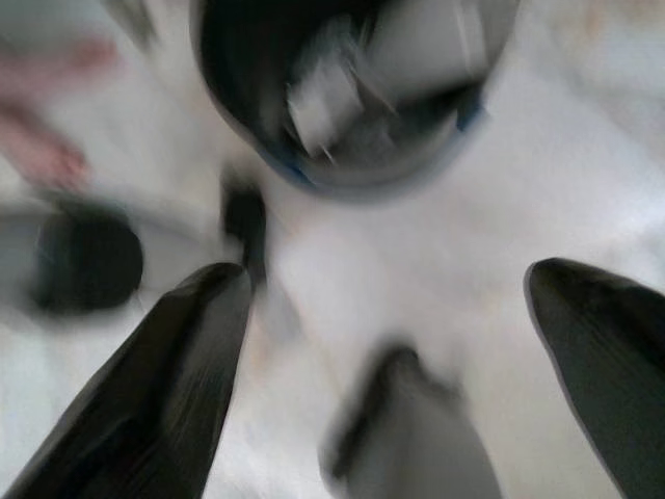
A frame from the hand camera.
Which is closer: the bin at (347, 88), point (464, 268)?
a: the bin at (347, 88) b: point (464, 268)
a
When you look at this picture and think about how far things are from the camera, which would you say is nearer, point (427, 264) or point (26, 245)?
a: point (427, 264) b: point (26, 245)
b
Identify whichever of point (605, 211) and point (345, 66) lies farther from the camera.
a: point (605, 211) b: point (345, 66)
a
how far is the bin at (347, 88) from point (605, 211) in real life
a: 871 mm b: 418 mm c: 96 mm d: 200 mm
b
I want to know how far point (622, 30) is from the camera.
a: 1264 mm b: 283 mm c: 598 mm
c
